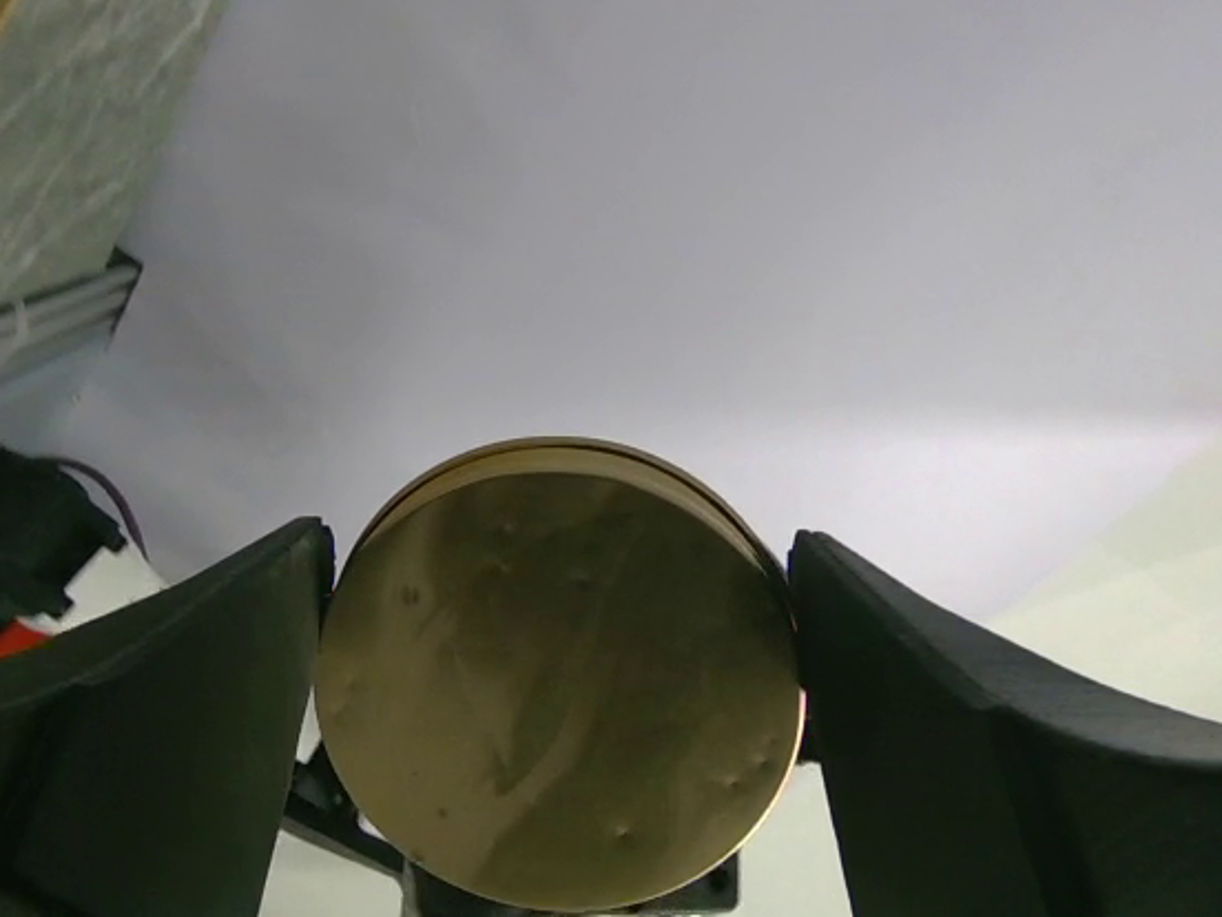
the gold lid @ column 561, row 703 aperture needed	7.6 centimeters
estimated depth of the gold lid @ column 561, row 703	13.7 centimeters
